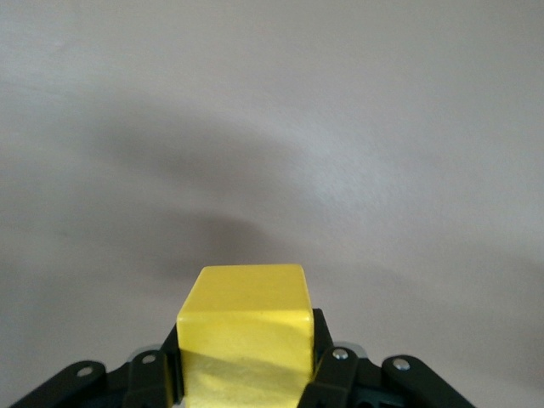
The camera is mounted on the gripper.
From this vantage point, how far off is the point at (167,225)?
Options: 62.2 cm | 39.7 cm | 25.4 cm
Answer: 25.4 cm
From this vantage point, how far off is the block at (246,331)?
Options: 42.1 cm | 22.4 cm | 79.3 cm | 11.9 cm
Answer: 11.9 cm
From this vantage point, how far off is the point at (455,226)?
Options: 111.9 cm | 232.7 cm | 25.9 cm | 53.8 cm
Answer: 25.9 cm
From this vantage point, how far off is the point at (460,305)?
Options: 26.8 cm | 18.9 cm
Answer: 26.8 cm
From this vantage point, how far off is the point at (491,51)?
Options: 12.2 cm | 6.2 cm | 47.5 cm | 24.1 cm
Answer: 24.1 cm
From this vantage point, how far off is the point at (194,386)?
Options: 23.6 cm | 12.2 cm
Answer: 12.2 cm
